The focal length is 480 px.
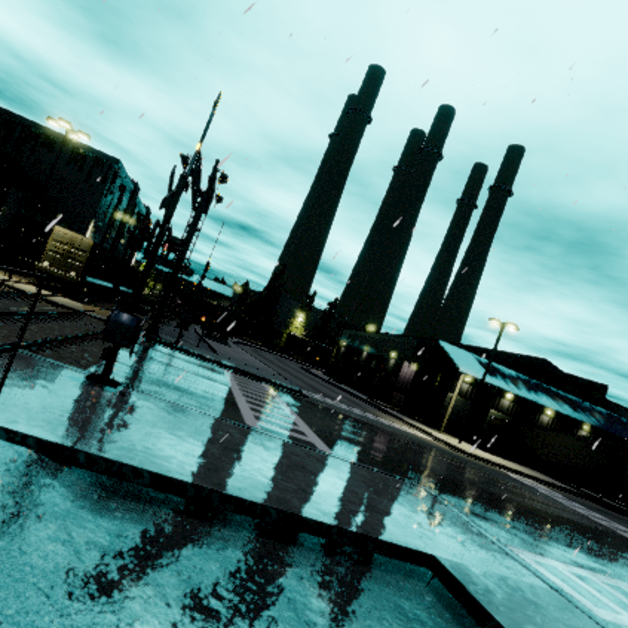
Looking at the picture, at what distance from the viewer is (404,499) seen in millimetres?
10623

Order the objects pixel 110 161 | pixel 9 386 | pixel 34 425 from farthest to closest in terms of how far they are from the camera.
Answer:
pixel 110 161, pixel 9 386, pixel 34 425

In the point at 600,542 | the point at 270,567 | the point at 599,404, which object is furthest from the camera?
the point at 599,404

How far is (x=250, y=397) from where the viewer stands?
19.6m

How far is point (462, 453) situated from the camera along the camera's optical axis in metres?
30.8

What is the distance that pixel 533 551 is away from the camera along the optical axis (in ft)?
38.0

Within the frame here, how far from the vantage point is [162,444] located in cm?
786

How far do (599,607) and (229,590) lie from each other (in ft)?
26.3

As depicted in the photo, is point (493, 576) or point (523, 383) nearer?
point (493, 576)

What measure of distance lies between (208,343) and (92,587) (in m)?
37.4

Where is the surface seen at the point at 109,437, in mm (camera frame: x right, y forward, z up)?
(-3179, 7209, -1943)

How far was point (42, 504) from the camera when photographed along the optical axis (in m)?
5.10

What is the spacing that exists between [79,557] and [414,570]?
563 cm

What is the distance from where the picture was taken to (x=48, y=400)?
25.9 feet

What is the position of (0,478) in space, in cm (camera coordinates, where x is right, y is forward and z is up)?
(-343, 505, -183)

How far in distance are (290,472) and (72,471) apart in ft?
13.7

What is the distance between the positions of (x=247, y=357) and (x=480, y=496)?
28064mm

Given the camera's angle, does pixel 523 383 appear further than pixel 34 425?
Yes

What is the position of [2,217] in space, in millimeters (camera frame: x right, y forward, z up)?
(-26595, 40628, 8001)

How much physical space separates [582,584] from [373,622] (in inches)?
290

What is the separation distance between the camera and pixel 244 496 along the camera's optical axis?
6.88m

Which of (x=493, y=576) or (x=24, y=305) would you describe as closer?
(x=493, y=576)

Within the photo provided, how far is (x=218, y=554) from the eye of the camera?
5.84 meters
